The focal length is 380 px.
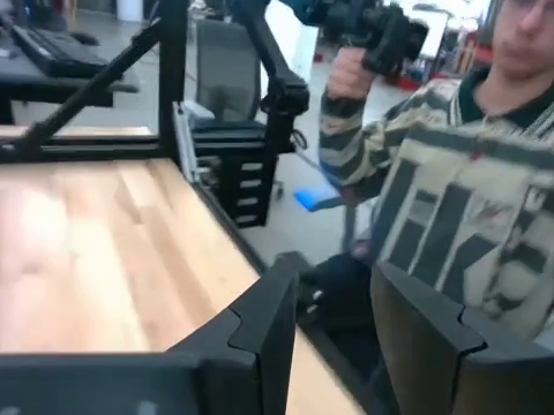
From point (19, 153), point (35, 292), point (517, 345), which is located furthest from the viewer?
point (19, 153)

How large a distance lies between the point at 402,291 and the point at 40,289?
398mm

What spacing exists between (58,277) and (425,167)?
0.49 m

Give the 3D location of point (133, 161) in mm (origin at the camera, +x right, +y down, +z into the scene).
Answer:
(-249, -79, 669)

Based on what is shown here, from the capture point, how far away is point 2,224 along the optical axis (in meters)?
0.45

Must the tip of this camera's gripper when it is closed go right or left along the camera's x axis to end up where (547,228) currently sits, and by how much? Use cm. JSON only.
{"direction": "right", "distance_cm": 32.8}

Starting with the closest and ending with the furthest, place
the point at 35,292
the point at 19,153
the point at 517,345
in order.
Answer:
1. the point at 517,345
2. the point at 35,292
3. the point at 19,153

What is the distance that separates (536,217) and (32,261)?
23.41 inches

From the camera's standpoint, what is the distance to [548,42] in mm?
438

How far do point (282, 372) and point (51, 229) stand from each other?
46.5 cm

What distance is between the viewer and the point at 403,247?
56.3 cm

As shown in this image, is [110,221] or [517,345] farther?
[110,221]

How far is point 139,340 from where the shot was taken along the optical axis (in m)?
0.35

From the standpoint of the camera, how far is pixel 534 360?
41mm

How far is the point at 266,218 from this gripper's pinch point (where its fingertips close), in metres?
0.74

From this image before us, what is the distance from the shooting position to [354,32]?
51.4 cm

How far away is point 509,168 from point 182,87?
521 mm

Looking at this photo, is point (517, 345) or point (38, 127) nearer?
point (517, 345)

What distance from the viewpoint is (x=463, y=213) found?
506 millimetres

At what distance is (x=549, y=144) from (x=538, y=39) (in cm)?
13.1

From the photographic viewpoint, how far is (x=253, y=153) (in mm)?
781

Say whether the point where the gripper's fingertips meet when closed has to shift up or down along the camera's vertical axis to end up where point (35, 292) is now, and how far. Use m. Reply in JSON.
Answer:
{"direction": "down", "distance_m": 0.062}

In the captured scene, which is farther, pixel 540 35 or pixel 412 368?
pixel 540 35

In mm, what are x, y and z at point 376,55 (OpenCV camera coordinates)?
(135, -204, 496)

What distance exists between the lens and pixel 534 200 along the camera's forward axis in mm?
456

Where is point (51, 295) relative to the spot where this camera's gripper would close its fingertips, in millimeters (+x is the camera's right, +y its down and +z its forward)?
(-236, 66, 267)

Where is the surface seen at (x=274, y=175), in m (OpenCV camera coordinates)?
(-0.004, -0.068, 0.811)
